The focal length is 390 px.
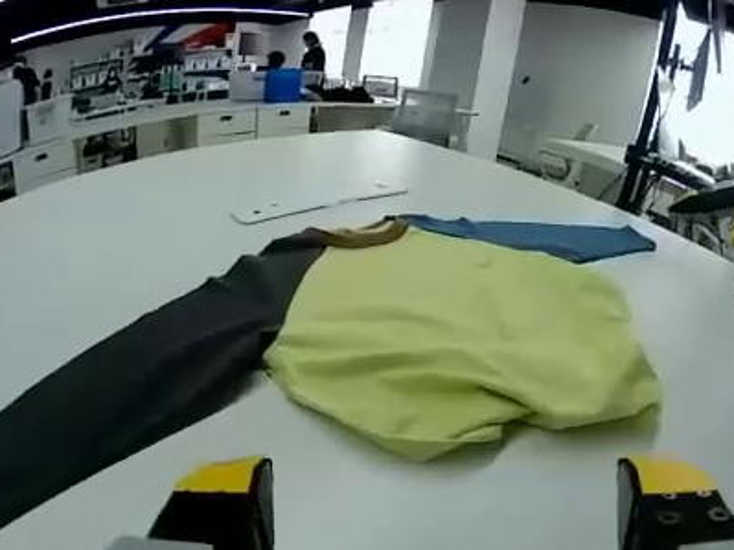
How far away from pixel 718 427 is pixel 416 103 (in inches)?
124.69

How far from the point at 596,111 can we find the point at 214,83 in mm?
5461

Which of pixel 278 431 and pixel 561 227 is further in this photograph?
pixel 561 227

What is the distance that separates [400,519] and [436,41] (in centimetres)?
502.0

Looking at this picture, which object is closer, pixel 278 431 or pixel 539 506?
pixel 539 506

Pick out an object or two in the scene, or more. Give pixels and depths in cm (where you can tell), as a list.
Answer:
- thin white flat strip [317,203]: 56.3 cm
- blue sleeve [543,236]: 50.9 cm
- white table [56,263]

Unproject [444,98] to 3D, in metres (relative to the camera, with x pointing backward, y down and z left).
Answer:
(-2.866, -1.433, -0.568)

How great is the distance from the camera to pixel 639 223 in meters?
0.670

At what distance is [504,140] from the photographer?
193.73 inches

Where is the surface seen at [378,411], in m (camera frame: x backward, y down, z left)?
(-0.218, 0.079, -0.005)

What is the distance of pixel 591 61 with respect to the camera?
12.412ft

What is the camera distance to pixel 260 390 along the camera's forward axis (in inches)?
9.34

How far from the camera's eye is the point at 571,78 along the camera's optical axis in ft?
13.248

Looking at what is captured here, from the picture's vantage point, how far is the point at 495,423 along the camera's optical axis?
7.99 inches

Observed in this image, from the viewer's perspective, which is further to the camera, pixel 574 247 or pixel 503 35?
pixel 503 35

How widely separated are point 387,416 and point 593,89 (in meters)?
5.188

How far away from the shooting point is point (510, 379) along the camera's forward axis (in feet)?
0.722

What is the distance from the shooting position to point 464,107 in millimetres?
4119
